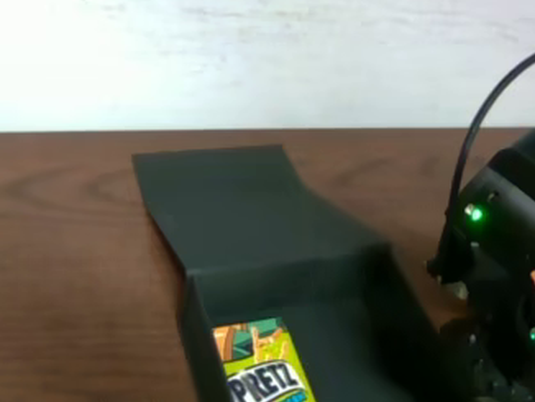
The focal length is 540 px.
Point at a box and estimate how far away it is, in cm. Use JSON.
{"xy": [281, 260], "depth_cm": 48.0}
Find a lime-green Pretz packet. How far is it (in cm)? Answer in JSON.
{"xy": [271, 392], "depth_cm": 46.2}
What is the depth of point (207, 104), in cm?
71.2
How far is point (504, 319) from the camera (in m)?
0.336
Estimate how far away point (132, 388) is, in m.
0.463
